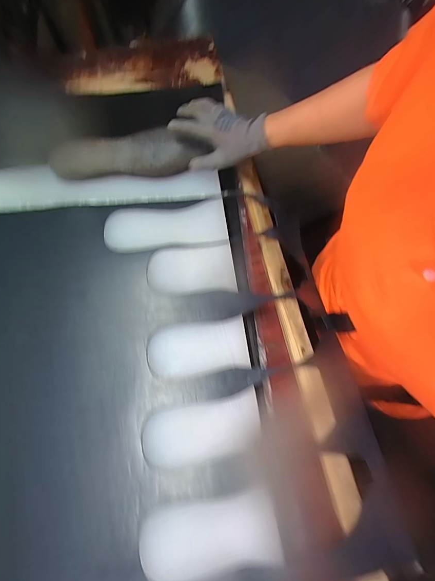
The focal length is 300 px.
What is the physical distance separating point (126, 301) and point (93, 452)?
0.206 meters

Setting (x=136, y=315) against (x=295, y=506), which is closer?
(x=295, y=506)

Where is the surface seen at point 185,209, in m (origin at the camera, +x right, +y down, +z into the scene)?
(-0.055, -0.140, 0.526)

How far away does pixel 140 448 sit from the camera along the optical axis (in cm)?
39.1

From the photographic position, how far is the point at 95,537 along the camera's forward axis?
1.193 feet

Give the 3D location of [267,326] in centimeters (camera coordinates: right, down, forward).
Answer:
(8.2, 5.9, 49.2)

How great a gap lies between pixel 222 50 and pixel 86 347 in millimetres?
809

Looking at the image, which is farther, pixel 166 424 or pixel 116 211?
pixel 116 211

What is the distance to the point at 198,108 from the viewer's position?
1.690 ft

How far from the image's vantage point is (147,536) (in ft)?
1.190

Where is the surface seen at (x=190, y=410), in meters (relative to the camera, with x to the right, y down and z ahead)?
(-0.036, 0.161, 0.405)

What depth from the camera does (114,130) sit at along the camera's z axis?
2.641 ft

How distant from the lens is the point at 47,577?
0.349 metres

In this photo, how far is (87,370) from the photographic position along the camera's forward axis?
425 millimetres

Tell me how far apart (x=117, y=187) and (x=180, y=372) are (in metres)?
0.340

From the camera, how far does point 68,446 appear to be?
39.9 centimetres

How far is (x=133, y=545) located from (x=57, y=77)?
98.8 centimetres

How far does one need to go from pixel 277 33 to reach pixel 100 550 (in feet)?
4.605

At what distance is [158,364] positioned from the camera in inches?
16.90

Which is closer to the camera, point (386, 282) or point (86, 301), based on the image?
point (386, 282)

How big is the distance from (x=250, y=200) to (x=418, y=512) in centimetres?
162.4

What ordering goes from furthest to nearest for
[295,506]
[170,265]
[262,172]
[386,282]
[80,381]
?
[262,172], [170,265], [80,381], [295,506], [386,282]

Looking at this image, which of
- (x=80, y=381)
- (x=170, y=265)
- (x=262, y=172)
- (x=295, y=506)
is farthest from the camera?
(x=262, y=172)
